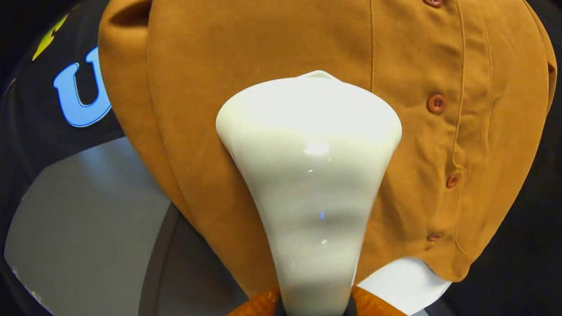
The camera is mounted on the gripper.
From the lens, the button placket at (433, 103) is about 13 cm away.
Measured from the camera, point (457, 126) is 14 cm away.
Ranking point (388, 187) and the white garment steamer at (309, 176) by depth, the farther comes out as point (388, 187).
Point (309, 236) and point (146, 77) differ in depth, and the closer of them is point (309, 236).
